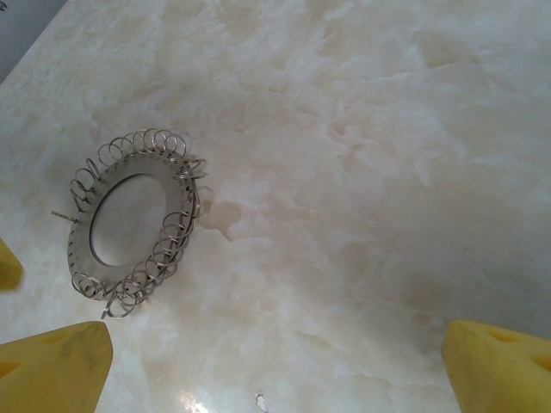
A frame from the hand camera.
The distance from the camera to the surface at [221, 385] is 21 cm.
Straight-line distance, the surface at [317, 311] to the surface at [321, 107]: 15 cm.
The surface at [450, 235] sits 19 cm from the camera.
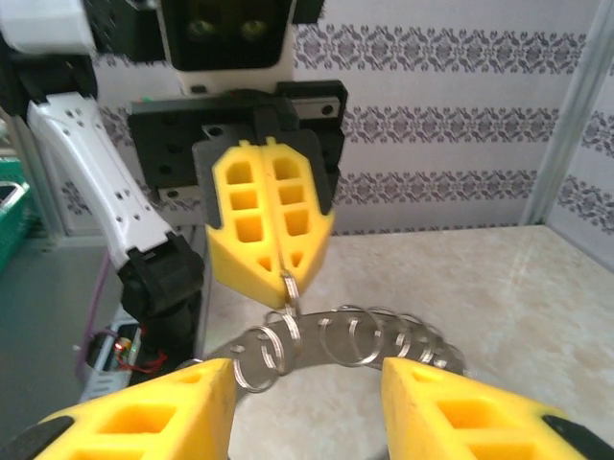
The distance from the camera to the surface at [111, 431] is 6 cm.
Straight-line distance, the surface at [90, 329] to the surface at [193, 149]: 47 cm.
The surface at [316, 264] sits 15 cm from the camera.
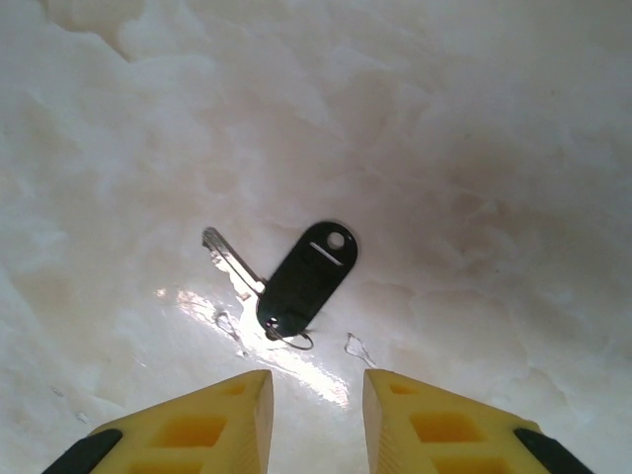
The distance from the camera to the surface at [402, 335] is 15 cm.
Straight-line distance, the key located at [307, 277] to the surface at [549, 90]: 10 cm.
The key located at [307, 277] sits 15 cm from the camera.
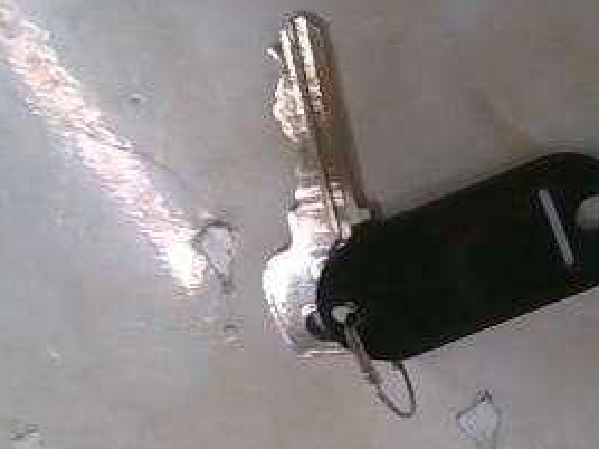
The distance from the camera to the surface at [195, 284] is 14 cm.
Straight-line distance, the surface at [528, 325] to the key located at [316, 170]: 4 cm.
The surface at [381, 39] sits 12 cm from the camera.
